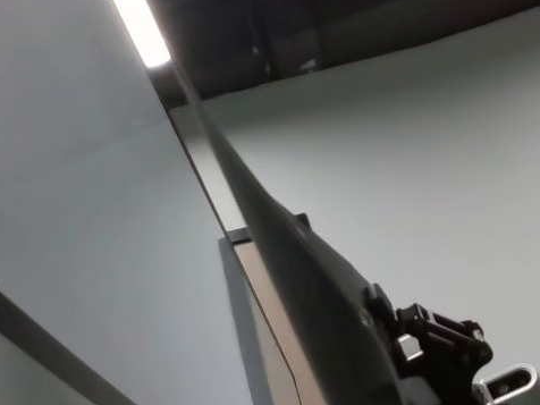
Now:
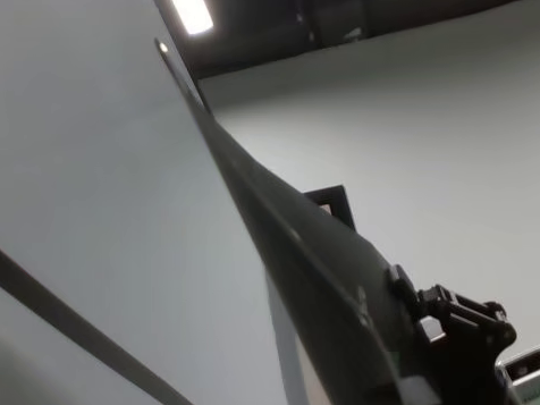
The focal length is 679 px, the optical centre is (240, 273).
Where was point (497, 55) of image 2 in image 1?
[449, 83]
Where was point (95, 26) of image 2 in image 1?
[79, 57]
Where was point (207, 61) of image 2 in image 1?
[164, 94]
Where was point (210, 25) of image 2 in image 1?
[167, 58]
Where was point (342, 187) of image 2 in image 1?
[304, 215]
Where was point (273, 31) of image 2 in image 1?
[230, 63]
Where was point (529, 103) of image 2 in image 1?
[482, 129]
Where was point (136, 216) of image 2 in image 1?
[129, 253]
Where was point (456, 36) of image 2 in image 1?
[408, 66]
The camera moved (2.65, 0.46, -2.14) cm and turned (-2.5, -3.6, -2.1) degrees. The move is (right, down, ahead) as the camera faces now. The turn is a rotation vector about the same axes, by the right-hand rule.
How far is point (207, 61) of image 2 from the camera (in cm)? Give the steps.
Match in image 1: (164, 94)
Lens distortion: small
Without the rotation = (164, 94) rotated by (2.5, 3.6, 2.1) degrees = (213, 61)
Parallax in x = 213 - 207 = 6 px, too small to triangulate
Depth ≈ 255.2 cm
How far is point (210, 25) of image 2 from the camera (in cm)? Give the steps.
Match in image 1: (167, 58)
Lens distortion: small
Without the rotation = (167, 58) rotated by (2.5, 3.6, 2.1) degrees = (218, 24)
Parallax in x = 218 - 210 = 8 px, too small to triangulate
Depth ≈ 216.5 cm
